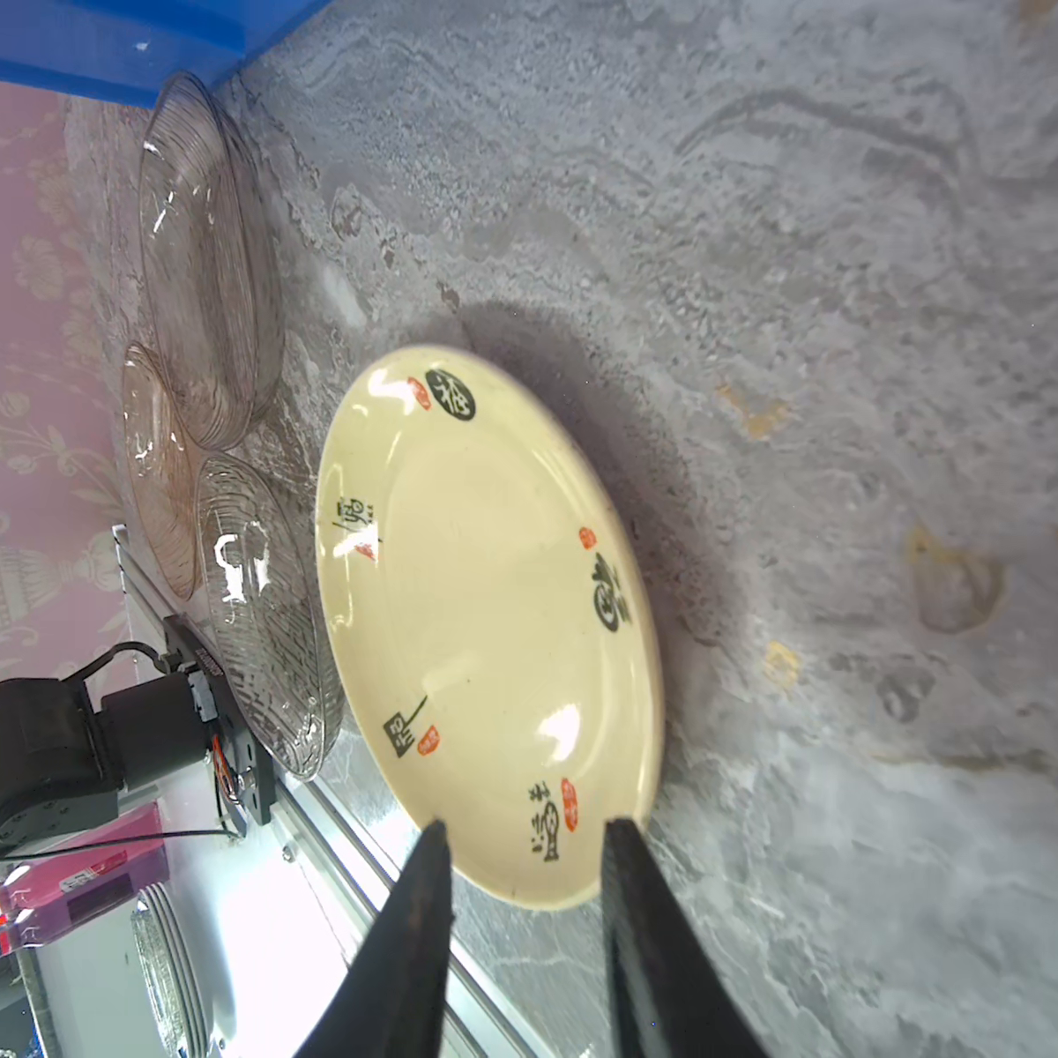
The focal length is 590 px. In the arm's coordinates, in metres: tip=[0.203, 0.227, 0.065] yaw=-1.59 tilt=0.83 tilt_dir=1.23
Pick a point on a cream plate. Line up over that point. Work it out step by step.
Cream plate: pixel (480, 624)
Where the gripper would land: (663, 752)
Error right in the image: about -0.079 m
Error up in the image: about -0.003 m
Image right, in the arm's axes = (cos(yaw), sin(yaw)) = (cos(-1.59), sin(-1.59)) = (-0.019, -1.000)
Image up, in the arm's axes = (-sin(yaw), cos(yaw)) = (1.000, -0.019)
Move = error right * image right + error up * image up = -0.079 * (-0.019, -1.000) + (-0.003) * (1.000, -0.019) = (-0.001, 0.079) m
Goal = tip + move = (0.203, 0.227) + (-0.001, 0.079) = (0.202, 0.306) m
Distance to move = sqrt((-0.001)^2 + 0.079^2) = 0.079 m
Lined up before the move (within 0.02 m)? 0.079 >= 0.02, so no
